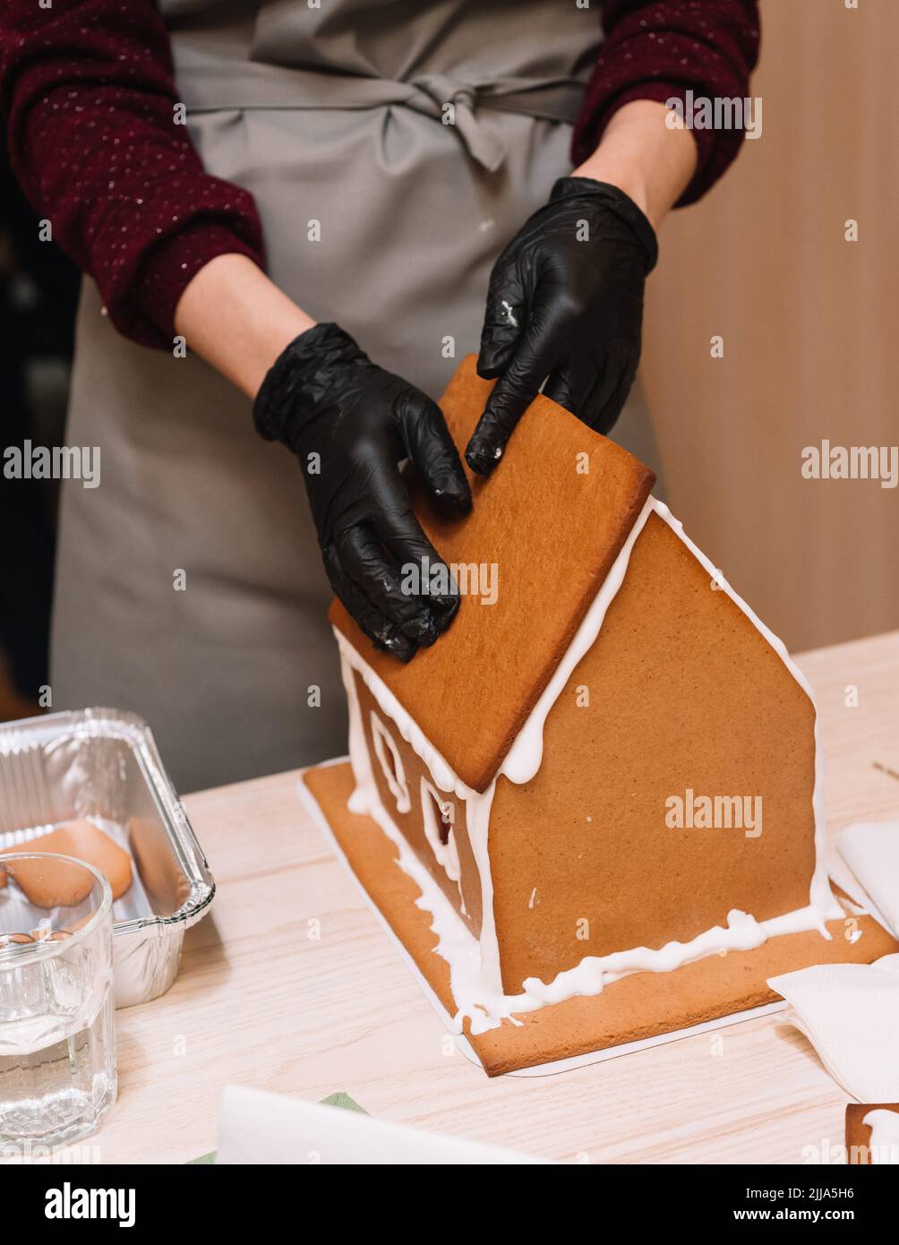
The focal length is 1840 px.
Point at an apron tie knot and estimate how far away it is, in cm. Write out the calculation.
Location: (462, 115)
Opposite edges: (427, 73), (500, 166)
Size in pixels = sqrt((500 - 427)**2 + (166 - 73)**2) = 118 px
True size ~ 7.3 cm
Distance = focal length * true size / size in pixels = 1840 * 7.3 / 118 = 113.8 cm
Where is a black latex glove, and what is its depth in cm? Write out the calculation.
Location: (365, 478)
Opposite edges: (315, 326), (420, 642)
Size in pixels = sqrt((420 - 315)**2 + (642 - 326)**2) = 333 px
True size ~ 17.7 cm
Distance = focal length * true size / size in pixels = 1840 * 17.7 / 333 = 97.8 cm
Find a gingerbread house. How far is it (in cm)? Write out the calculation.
Location: (584, 737)
Opposite edges: (469, 359), (639, 971)
Size in pixels = sqrt((639 - 469)**2 + (971 - 359)**2) = 635 px
True size ~ 30.7 cm
Distance = focal length * true size / size in pixels = 1840 * 30.7 / 635 = 89.0 cm
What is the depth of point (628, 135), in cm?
111.2
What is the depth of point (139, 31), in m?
1.124
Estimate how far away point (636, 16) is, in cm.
116.9
